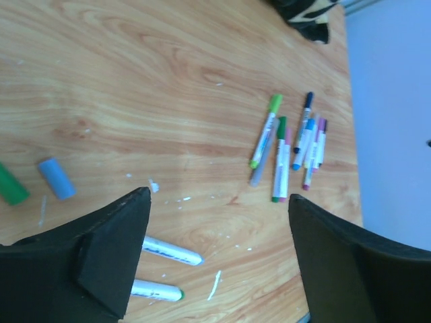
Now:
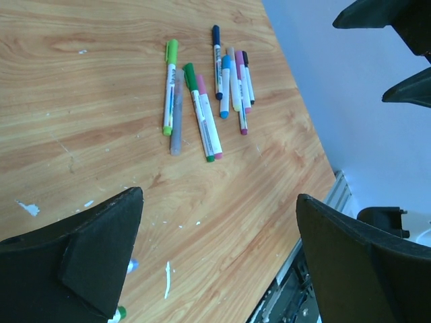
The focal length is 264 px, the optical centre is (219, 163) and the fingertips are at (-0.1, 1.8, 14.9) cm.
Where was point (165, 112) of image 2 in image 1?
[257, 149]
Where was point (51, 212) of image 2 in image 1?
[164, 194]
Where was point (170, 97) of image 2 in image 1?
[264, 139]
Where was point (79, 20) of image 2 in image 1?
[224, 61]
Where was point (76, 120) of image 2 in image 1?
[200, 133]
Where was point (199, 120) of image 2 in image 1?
[277, 164]
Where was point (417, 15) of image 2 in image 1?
out of view
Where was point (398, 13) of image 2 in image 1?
out of view
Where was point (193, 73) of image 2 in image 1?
[284, 125]
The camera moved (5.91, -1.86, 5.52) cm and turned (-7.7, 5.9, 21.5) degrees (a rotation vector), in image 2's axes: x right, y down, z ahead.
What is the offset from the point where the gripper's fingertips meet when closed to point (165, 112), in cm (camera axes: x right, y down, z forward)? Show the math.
Same point in image 1: (257, 149)
Lens distortion: small
With the camera's turn undone = (257, 149) rotated by (7.7, -5.9, -21.5) degrees = (216, 106)
Parallax in x = 216 - 165 = 51 px
Pixels from centre = 216 - 219 = -3 px
Depth = (focal length * move right - pixels from centre * move ahead) / parallax = (264 * 5.91 - (-3) * 5.52) / 51 = (1560.24 - (-16.56)) / 51 = 1576.8 / 51 = 30.9 cm
Right of the camera = (x - centre x) * depth / focal length = (165 - 219) * 30.9 / 264 = -6.3 cm
Down from the camera = (y - centre y) * depth / focal length = (112 - 163) * 30.9 / 264 = -6.0 cm
Offset = (right, down, depth) - fingertips = (-6.3, -6.0, 30.9) - (-0.1, 1.8, 14.9) = (-6.2, -7.8, 16.0) cm
If I closed now, would that point be between the fingertips? no
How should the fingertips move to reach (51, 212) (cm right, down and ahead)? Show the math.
Same point in image 1: (164, 194)
Lens distortion: small
With the camera's turn undone = (164, 194) rotated by (7.7, -5.9, -21.5) degrees = (145, 183)
Parallax in x = 145 - 51 = 94 px
Pixels from centre = 145 - 219 = -74 px
Depth = (focal length * move right - pixels from centre * move ahead) / parallax = (264 * 5.91 - (-74) * 5.52) / 94 = (1560.24 - (-408.48)) / 94 = 1968.72 / 94 = 20.9 cm
Right of the camera ~ -13.5 cm
Down from the camera ~ 4.0 cm
Offset = (right, down, depth) - fingertips = (-13.5, 4.0, 20.9) - (-0.1, 1.8, 14.9) = (-13.4, 2.2, 6.0) cm
If I closed now, would that point be between the fingertips? no
